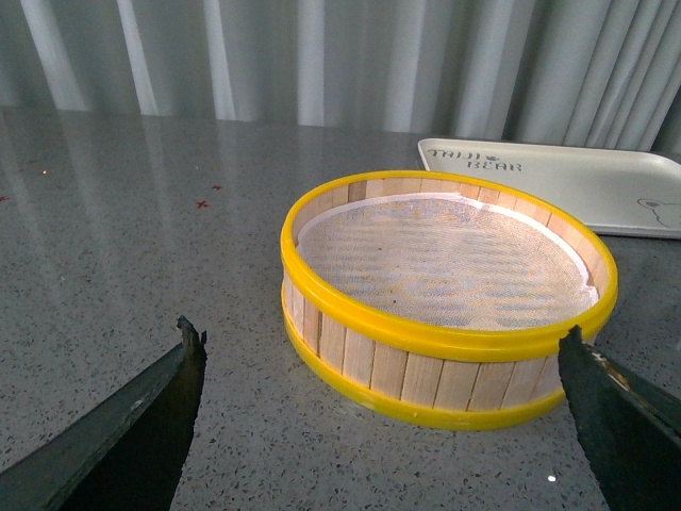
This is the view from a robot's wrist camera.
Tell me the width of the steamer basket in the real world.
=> about 177 millimetres
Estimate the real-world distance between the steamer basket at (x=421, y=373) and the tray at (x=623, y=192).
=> about 503 millimetres
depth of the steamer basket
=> about 215 millimetres
